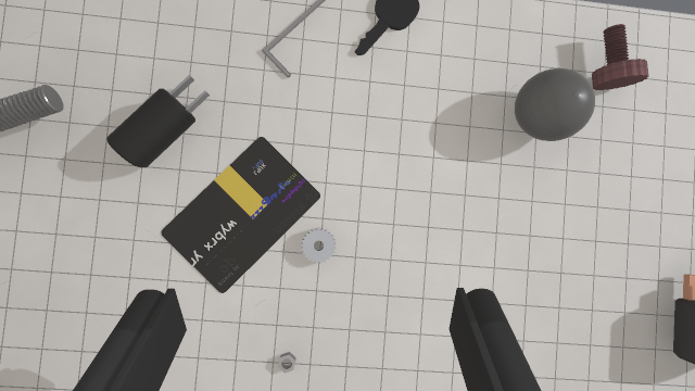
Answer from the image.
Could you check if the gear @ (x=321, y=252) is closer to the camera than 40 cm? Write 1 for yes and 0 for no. 1
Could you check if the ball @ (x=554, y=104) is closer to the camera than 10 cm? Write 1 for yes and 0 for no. 0
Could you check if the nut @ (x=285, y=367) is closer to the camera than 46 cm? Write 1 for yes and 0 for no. 1
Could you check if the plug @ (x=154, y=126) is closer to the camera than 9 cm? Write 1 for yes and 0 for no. 0
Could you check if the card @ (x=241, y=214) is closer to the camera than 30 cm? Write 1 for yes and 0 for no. 1
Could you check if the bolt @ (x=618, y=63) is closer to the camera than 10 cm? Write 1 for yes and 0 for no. 0
